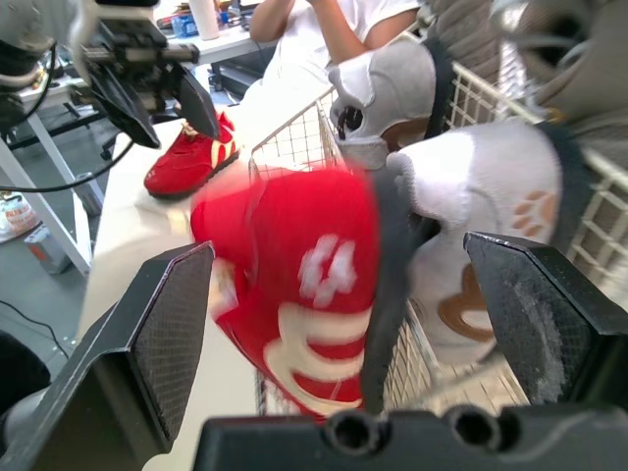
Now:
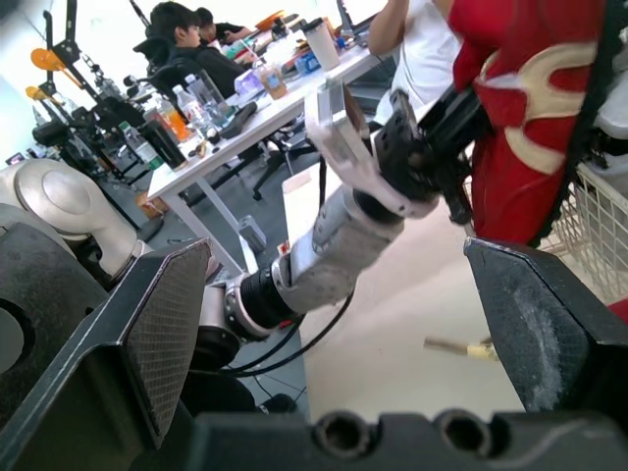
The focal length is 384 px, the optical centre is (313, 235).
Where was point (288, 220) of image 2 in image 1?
[112, 173]
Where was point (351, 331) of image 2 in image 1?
hidden
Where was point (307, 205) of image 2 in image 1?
[137, 163]
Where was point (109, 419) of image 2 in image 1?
on the gripper
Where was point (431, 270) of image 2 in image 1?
hidden
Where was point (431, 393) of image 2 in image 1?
hidden
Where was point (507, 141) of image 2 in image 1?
moved
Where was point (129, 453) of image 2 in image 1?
on the gripper
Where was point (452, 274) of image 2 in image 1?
hidden
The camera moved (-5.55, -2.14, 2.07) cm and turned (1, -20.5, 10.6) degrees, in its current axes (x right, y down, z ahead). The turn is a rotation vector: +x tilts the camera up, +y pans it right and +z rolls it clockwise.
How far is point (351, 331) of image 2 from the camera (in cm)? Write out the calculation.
Match in image 1: hidden, so can't triangulate
Depth by eye ≈ 39.0 cm
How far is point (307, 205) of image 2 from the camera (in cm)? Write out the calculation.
Match in image 1: (137, 163)
Lens distortion: small
Without the rotation = (137, 163) rotated by (-1, 20.5, -10.6) degrees = (276, 195)
Shift in x = 276 − 307 = -31 px
Pixels from centre = 276 − 313 = -37 px
Depth = (focal length × move right − pixels from centre × move ahead) ÷ shift = (384 × (-5.55) − (-37) × 2.07) ÷ (-31) = (-2131.2 − (-76.59)) ÷ (-31) = -2054.61 ÷ (-31) = 66.3 cm
